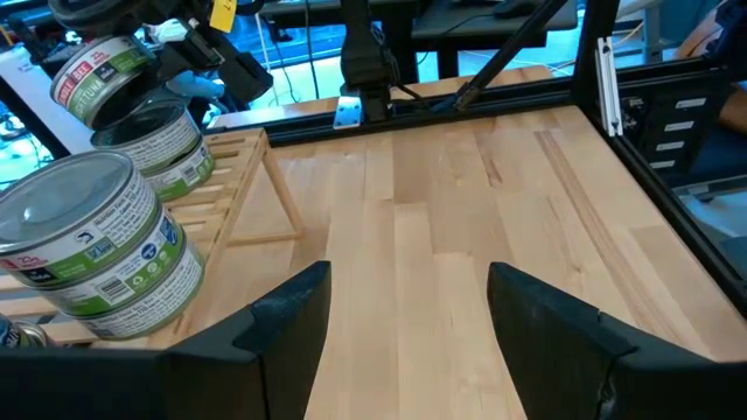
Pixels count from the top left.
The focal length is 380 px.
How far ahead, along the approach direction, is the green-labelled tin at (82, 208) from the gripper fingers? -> It's 0.087 metres.
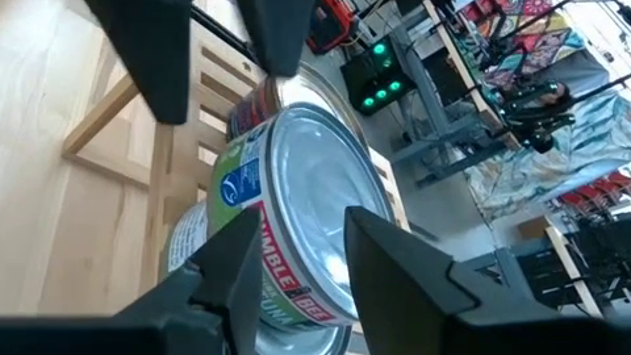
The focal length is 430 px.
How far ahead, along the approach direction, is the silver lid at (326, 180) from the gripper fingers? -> It's 0.055 metres.
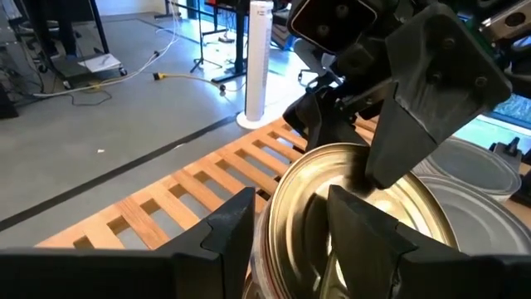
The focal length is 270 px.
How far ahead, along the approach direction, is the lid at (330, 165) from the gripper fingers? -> It's 0.019 metres.
